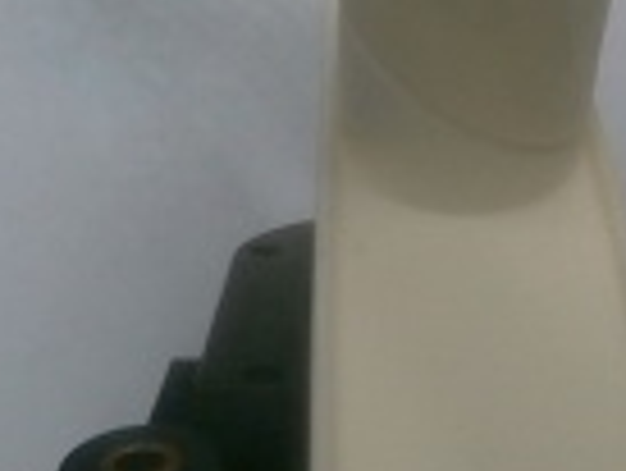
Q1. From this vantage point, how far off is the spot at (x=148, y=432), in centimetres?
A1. 7.6cm

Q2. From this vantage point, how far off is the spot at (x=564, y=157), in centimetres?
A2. 9.7cm

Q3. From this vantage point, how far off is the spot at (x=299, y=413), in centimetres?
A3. 8.1cm

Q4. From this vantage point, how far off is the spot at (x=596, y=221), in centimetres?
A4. 9.2cm

